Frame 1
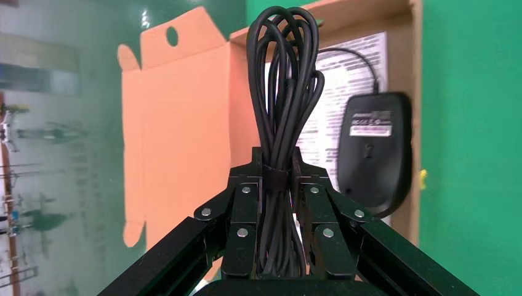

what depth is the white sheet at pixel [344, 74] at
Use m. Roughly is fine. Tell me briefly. Roughly 0.24 metres from the viewpoint.
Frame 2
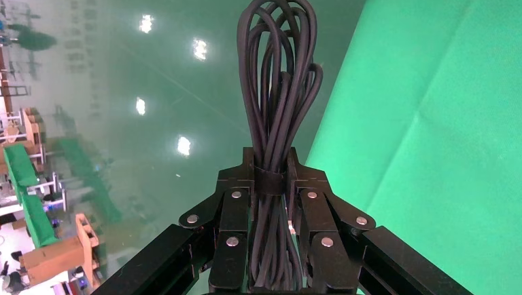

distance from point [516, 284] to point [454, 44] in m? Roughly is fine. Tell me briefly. Close to 0.27 metres.
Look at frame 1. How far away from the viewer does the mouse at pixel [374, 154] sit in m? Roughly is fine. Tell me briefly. Approximately 0.21 metres.
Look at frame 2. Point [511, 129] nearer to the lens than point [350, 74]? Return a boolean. true
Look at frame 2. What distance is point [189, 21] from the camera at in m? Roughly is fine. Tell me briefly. 0.61 metres.
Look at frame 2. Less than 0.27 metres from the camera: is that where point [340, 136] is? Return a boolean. false
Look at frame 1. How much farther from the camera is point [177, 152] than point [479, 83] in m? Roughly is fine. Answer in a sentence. Point [177, 152] sits 0.19 metres further back.
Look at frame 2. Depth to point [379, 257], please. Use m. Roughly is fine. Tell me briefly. 0.10 metres from the camera.
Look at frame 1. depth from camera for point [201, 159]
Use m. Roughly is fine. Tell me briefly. Maybe 0.35 metres.
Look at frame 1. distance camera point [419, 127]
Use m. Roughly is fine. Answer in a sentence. It's 0.20 metres away.
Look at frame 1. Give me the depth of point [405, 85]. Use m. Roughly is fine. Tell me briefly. 0.21 metres.
